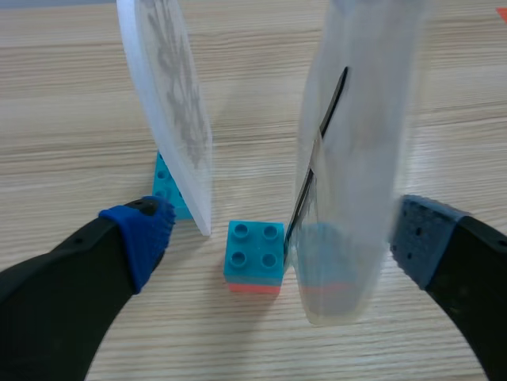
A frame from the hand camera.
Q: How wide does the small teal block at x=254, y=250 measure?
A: 3.1 centimeters
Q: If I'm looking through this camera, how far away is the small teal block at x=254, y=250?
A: 17.3 centimeters
